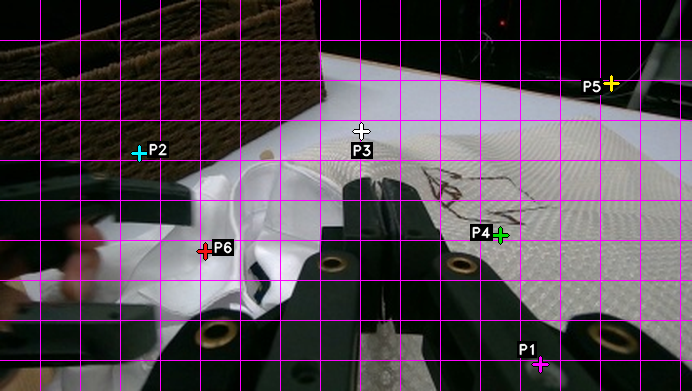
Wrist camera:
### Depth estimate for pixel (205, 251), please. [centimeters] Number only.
19.6

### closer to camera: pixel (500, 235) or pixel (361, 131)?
pixel (500, 235)

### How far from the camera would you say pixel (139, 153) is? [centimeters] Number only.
32.7

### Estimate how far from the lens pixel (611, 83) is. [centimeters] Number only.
157.7

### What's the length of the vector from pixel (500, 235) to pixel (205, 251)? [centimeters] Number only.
18.6

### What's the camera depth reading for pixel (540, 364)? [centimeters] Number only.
4.8

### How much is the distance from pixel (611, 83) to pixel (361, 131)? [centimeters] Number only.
171.6

